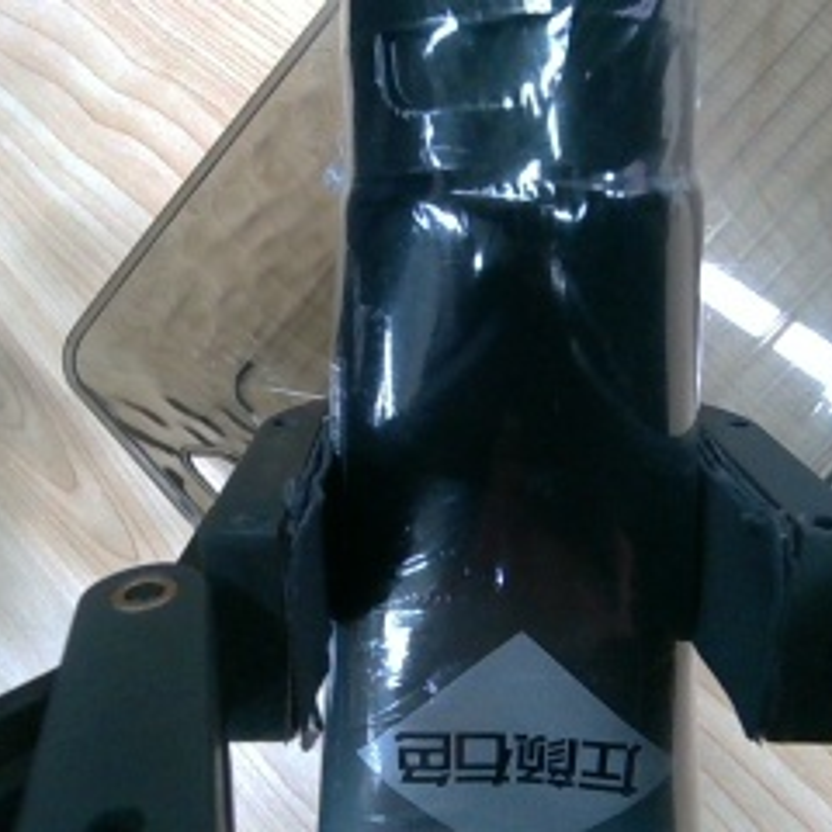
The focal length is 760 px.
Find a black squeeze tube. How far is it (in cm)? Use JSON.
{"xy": [514, 355], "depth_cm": 7.6}
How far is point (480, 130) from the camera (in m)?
0.075
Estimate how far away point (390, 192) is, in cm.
7.8
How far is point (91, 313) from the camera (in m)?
0.194
